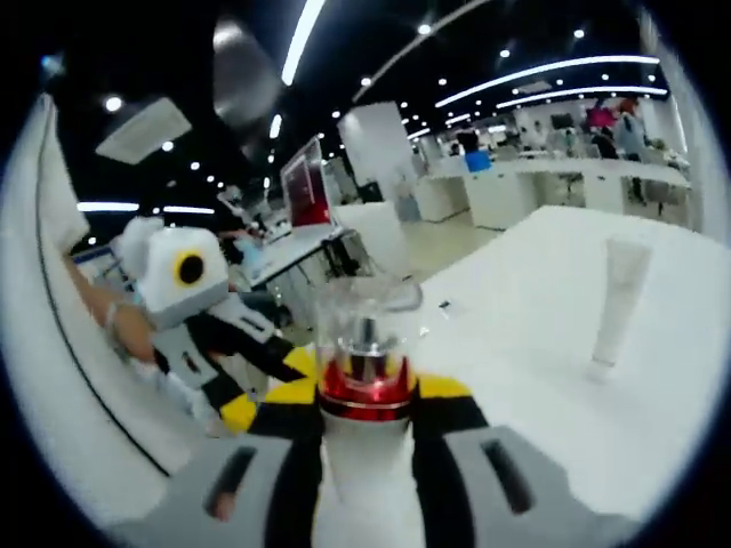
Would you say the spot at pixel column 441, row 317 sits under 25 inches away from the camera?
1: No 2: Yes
2
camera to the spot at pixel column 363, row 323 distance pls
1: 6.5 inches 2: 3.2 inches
2
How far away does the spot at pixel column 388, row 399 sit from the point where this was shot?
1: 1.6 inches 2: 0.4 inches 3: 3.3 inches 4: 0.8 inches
3
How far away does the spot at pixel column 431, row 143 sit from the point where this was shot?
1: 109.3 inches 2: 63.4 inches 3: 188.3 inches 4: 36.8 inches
3
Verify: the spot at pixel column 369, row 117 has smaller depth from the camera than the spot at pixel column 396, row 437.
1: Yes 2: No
2
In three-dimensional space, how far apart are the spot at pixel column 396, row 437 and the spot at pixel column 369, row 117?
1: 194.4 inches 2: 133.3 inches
1
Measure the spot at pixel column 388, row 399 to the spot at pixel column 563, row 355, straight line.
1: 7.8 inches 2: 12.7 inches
2
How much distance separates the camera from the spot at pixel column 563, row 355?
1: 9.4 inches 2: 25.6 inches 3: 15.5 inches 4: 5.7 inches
1
